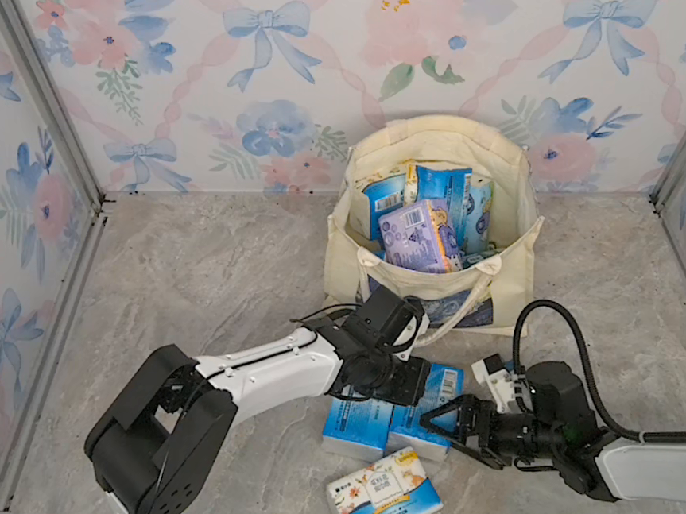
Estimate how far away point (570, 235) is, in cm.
117.8
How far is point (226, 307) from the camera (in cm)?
106.8
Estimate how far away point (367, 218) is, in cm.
95.7
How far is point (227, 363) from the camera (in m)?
0.545
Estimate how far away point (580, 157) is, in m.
1.205
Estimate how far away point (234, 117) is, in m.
1.132
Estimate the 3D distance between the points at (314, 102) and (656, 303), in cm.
72.4
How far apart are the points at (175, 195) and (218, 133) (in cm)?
18.4
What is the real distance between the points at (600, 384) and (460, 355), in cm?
23.0
